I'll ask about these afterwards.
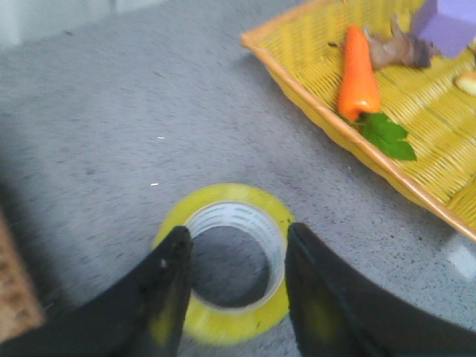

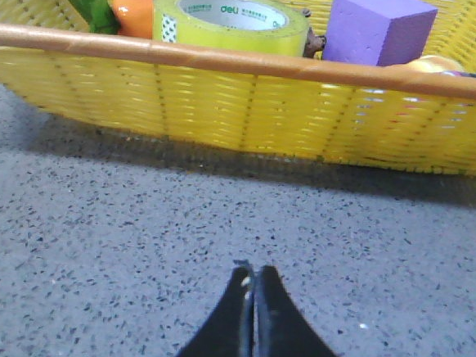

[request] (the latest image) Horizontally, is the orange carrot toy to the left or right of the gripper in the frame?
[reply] Left.
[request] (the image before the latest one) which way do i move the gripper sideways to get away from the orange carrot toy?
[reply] Left.
